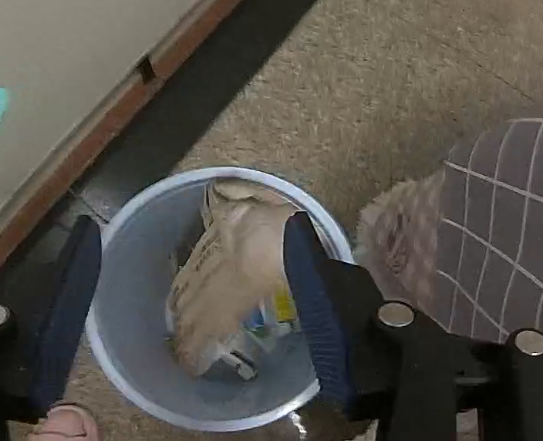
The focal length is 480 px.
Between the spot at pixel (x=389, y=267) and the spot at pixel (x=511, y=22), the one that comes first in depth is the spot at pixel (x=389, y=267).
The camera's distance to the spot at pixel (x=132, y=15) comes out to 59.6 cm.
The distance separating the spot at pixel (x=123, y=133) and the spot at pixel (x=11, y=132) is roughly 21.8 cm.
